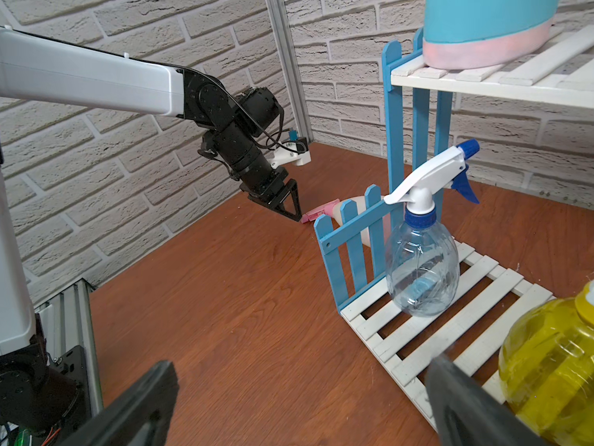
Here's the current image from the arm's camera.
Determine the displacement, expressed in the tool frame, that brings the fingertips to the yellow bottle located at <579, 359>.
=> 7.8 inches to the right, then 3.1 inches down, then 2.7 inches forward.
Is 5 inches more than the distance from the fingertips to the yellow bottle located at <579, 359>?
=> No.
